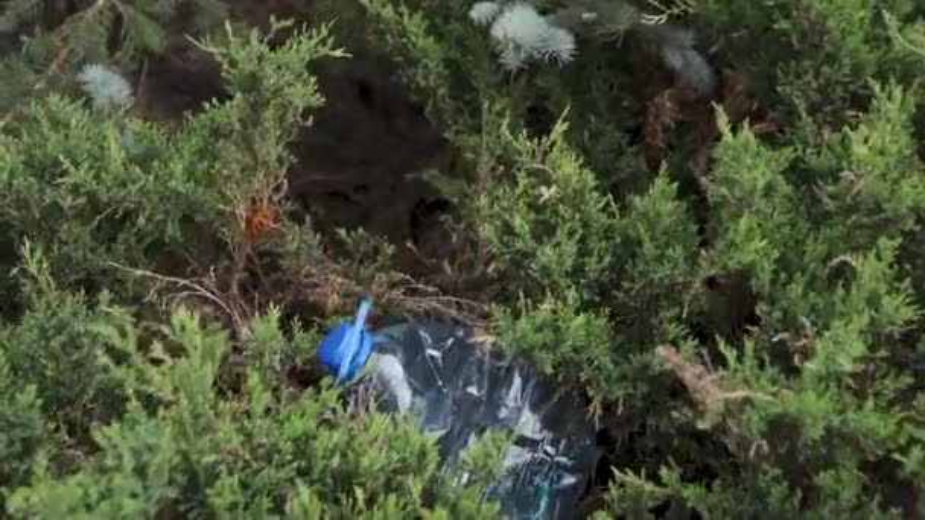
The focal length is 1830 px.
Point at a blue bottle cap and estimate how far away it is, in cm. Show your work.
Pixel: (347, 345)
Edge pixels: (335, 380), (370, 300)
Size in pixels = √((370 - 335)² + (380 - 300)²) = 87 px
Actual size ≈ 6.3 cm
Distance from the camera = focal length · actual size / size in pixels = 1830 · 6.3 / 87 = 132.5 cm
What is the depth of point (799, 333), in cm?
127.3
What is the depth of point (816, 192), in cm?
134.3
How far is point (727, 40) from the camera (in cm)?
146.2
